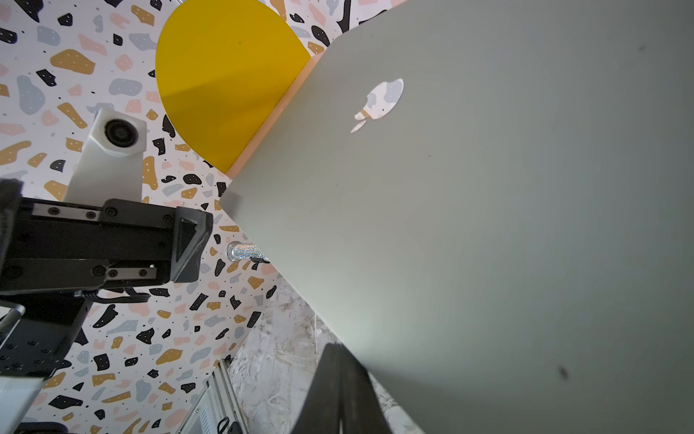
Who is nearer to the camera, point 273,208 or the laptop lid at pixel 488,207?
laptop lid at pixel 488,207

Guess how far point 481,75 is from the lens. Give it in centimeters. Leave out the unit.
10.3

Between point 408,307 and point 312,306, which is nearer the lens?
point 408,307

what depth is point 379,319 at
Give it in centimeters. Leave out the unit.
8.1

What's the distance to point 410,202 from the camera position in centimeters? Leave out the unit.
9.4

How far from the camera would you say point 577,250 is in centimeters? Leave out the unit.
5.7

